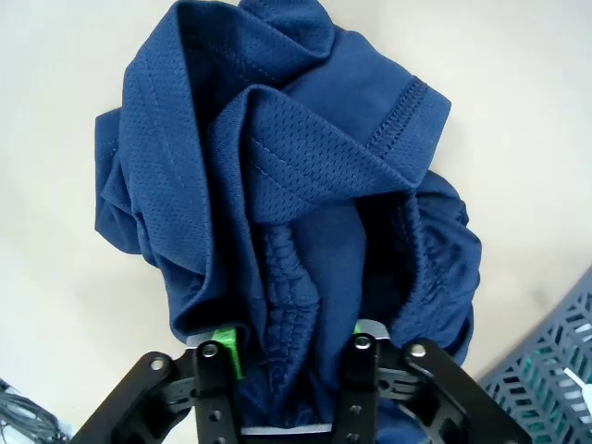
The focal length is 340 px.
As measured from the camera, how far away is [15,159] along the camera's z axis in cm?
14.5

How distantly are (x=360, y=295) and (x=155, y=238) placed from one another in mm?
73

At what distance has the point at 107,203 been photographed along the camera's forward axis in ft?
0.468

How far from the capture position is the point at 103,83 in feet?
0.435

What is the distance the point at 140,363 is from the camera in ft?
0.315

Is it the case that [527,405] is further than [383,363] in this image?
Yes

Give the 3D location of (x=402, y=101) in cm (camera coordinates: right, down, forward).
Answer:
(3.7, -4.5, 10.8)

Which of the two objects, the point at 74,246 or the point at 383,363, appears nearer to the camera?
the point at 383,363

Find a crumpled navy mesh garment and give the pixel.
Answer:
(278, 166)

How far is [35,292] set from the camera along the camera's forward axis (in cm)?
18.6

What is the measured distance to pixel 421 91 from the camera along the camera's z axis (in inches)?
4.31

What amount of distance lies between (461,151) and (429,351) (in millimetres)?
103

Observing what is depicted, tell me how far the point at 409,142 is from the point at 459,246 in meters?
0.057

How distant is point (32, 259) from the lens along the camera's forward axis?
0.571 ft

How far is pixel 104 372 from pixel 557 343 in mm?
351

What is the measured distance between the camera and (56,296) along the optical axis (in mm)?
187

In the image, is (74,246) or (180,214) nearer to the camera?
(180,214)

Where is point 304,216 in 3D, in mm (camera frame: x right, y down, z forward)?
(3, -4, 108)
